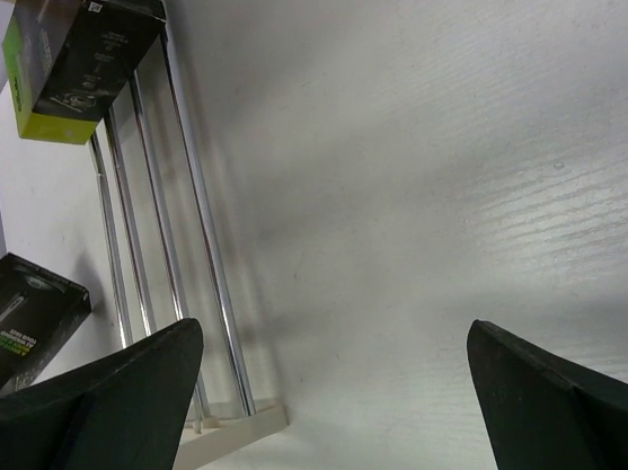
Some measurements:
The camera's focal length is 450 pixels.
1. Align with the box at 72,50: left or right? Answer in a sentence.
The side of the gripper that the box at 72,50 is on is the left.
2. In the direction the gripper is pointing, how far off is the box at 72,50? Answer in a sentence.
To be level with the box at 72,50, the gripper must still advance 9.2 inches.
